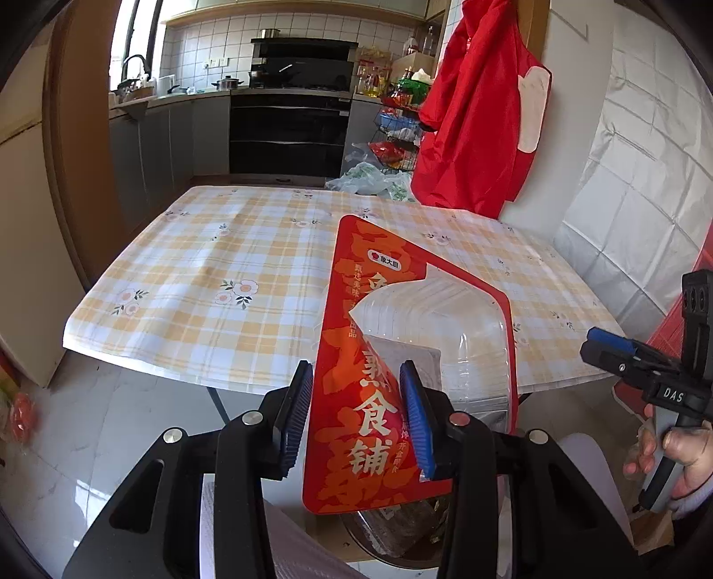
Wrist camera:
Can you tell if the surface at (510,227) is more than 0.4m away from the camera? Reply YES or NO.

YES

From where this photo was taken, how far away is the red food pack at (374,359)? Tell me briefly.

The depth is 0.106m.

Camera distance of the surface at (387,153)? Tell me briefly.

The depth is 1.435m.

